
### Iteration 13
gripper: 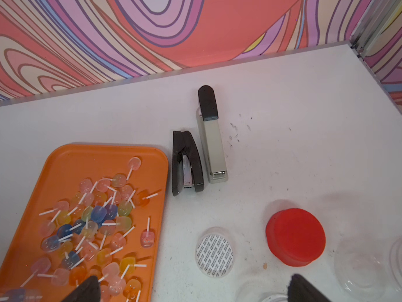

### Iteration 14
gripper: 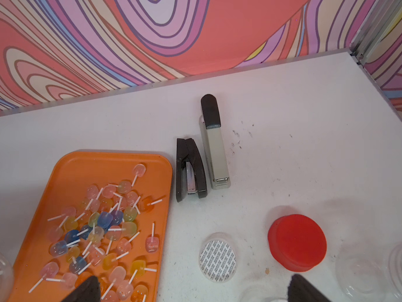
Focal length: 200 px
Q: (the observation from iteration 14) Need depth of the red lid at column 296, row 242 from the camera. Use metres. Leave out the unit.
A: 0.261
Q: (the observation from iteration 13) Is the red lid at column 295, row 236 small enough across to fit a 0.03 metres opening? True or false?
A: false
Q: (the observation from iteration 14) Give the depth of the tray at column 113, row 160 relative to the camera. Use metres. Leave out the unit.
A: 0.368
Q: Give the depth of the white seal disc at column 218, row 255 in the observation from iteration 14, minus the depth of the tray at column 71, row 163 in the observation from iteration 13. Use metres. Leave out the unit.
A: -0.065
